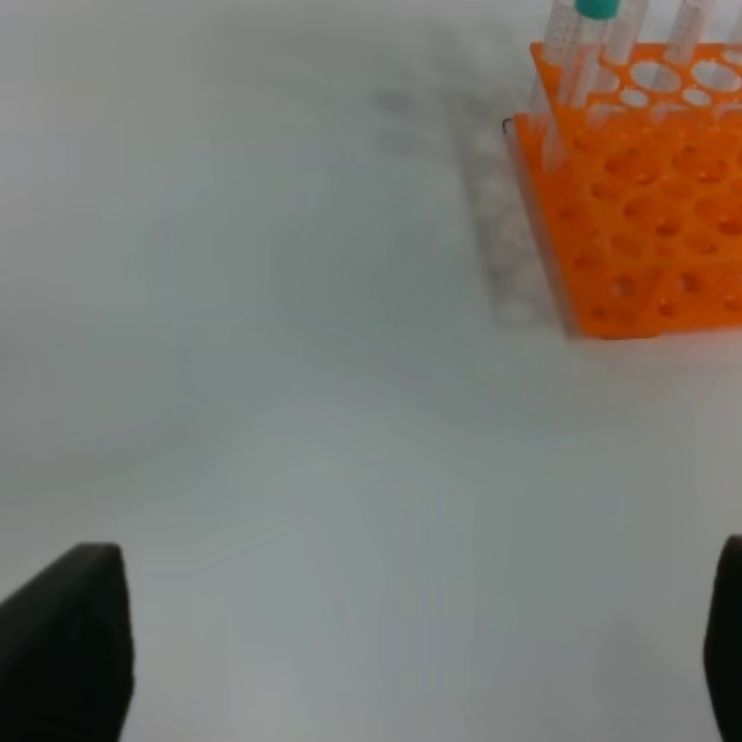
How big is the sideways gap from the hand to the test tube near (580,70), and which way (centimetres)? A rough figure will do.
8 cm to the right
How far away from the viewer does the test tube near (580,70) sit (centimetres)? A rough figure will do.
Approximately 44 cm
